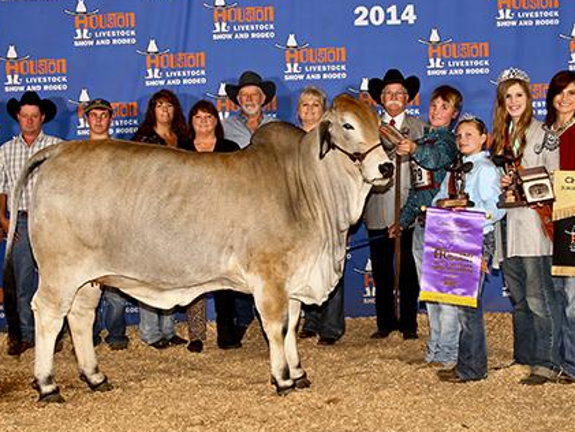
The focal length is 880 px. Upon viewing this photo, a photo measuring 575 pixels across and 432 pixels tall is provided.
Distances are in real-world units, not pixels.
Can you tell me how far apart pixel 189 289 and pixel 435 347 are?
1.95 meters

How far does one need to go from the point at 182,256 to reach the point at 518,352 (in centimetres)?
246

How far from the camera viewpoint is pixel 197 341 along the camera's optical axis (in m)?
7.34

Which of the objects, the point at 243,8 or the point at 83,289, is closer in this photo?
the point at 83,289

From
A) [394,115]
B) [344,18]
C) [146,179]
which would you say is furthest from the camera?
[344,18]

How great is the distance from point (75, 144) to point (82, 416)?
1749 mm

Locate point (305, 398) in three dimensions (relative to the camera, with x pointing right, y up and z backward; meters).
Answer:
(0.11, -1.16, -5.60)

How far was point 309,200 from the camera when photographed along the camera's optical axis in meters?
5.72

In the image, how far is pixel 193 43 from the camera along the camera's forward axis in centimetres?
825

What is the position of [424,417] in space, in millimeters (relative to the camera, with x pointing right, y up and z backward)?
(808, -1192, -5216)

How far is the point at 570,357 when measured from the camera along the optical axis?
5.85 meters

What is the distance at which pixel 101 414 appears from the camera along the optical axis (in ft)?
17.8

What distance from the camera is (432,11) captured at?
820cm

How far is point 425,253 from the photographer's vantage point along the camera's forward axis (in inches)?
229

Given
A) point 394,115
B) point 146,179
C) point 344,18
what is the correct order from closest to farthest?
point 146,179
point 394,115
point 344,18

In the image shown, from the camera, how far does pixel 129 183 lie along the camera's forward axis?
562 cm

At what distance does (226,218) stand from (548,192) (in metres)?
2.04

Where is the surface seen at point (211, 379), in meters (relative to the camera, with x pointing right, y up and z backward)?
(-0.55, -1.17, -6.30)

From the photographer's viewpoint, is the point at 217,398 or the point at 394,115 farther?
the point at 394,115

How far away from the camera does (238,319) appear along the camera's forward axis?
7612 millimetres

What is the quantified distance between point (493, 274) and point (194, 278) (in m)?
3.68

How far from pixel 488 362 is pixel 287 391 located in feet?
5.84

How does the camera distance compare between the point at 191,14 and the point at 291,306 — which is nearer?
the point at 291,306
